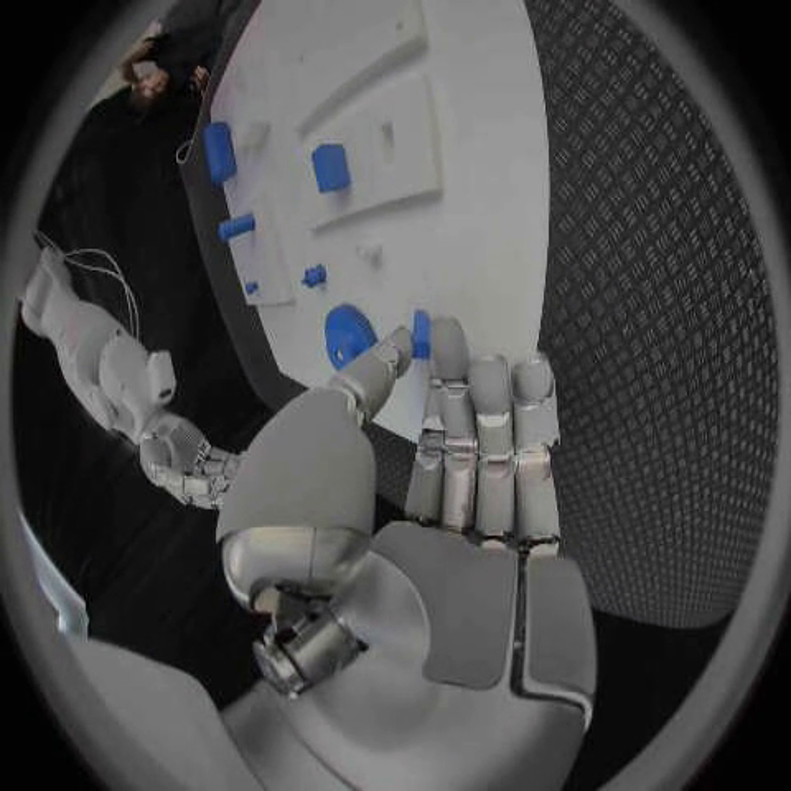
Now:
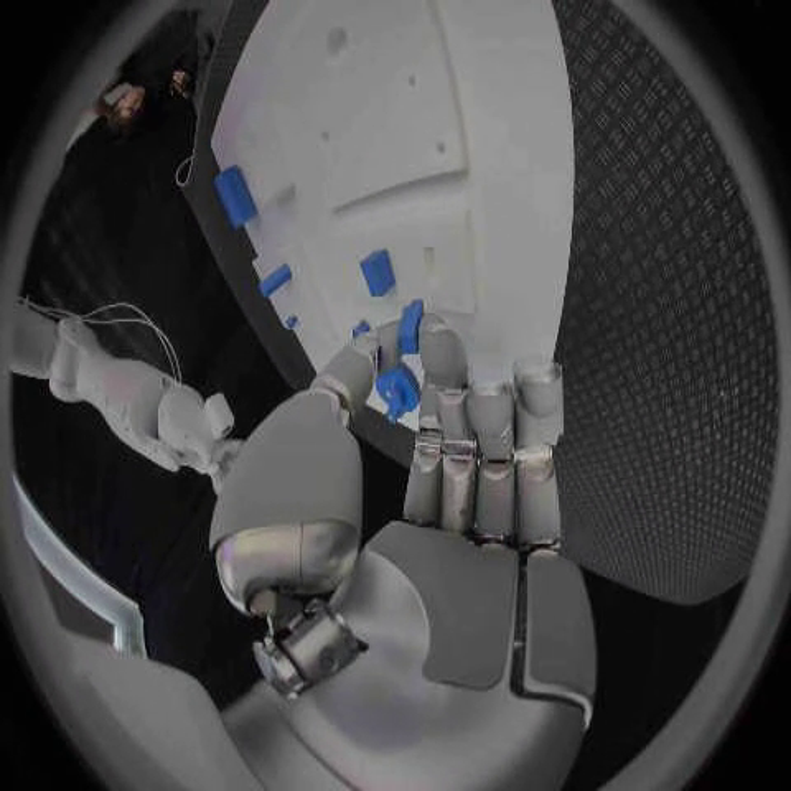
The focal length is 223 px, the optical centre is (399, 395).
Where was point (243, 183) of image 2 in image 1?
[228, 138]
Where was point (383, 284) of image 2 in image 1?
[335, 181]
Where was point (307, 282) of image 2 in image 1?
[268, 228]
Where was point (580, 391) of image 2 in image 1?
[591, 298]
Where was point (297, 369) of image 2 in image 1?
[263, 368]
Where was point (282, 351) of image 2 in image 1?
[250, 347]
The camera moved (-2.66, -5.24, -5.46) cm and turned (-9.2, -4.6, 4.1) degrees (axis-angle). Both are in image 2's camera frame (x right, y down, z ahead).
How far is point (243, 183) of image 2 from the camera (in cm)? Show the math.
Match in image 1: (228, 138)
Lens distortion: too large to triangulate
Estimated depth ≈ 17.5 cm
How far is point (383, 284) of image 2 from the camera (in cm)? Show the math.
Match in image 1: (335, 181)
Lens distortion: too large to triangulate
Estimated depth ≈ 14.0 cm
